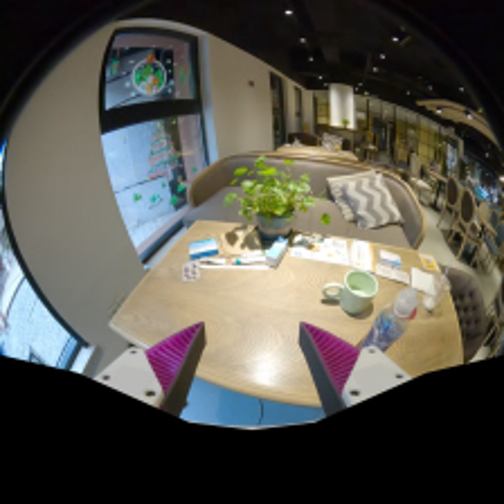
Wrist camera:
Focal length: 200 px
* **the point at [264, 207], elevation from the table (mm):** 151
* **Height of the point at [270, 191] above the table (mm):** 194
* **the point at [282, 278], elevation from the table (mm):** 0
